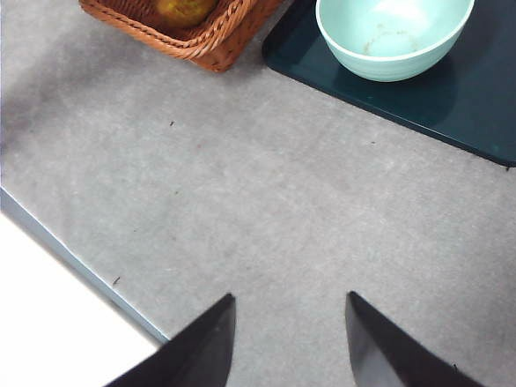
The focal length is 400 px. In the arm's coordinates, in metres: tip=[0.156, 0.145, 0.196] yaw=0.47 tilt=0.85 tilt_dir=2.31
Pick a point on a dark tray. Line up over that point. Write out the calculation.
Dark tray: pixel (490, 100)
Going straight down, the gripper lands at: (359, 357)
Error right in the picture ~ 0.118 m
Error up in the picture ~ 0.190 m
Picture right, in the arm's axes = (cos(yaw), sin(yaw)) = (cos(0.47), sin(0.47)) = (0.892, 0.453)
Picture up, in the arm's axes = (-sin(yaw), cos(yaw)) = (-0.453, 0.892)
Move = error right * picture right + error up * picture up = 0.118 * (0.892, 0.453) + 0.190 * (-0.453, 0.892) = (0.019, 0.223) m
Target = tip + move = (0.156, 0.145) + (0.019, 0.223) = (0.175, 0.368) m
Distance to move = sqrt(0.019**2 + 0.223**2) = 0.224 m
Lined up before the move (within 0.02 m)? 0.224 >= 0.02, so no
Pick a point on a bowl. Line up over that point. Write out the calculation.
Bowl: pixel (384, 40)
Going straight down, the gripper lands at: (359, 357)
Error right in the picture ~ 0.042 m
Error up in the picture ~ 0.271 m
Picture right, in the arm's axes = (cos(yaw), sin(yaw)) = (cos(0.47), sin(0.47)) = (0.892, 0.453)
Picture up, in the arm's axes = (-sin(yaw), cos(yaw)) = (-0.453, 0.892)
Move = error right * picture right + error up * picture up = 0.042 * (0.892, 0.453) + 0.271 * (-0.453, 0.892) = (-0.085, 0.261) m
Target = tip + move = (0.156, 0.145) + (-0.085, 0.261) = (0.071, 0.406) m
Distance to move = sqrt((-0.085)**2 + 0.261**2) = 0.274 m
Lined up before the move (within 0.02 m)? 0.274 >= 0.02, so no
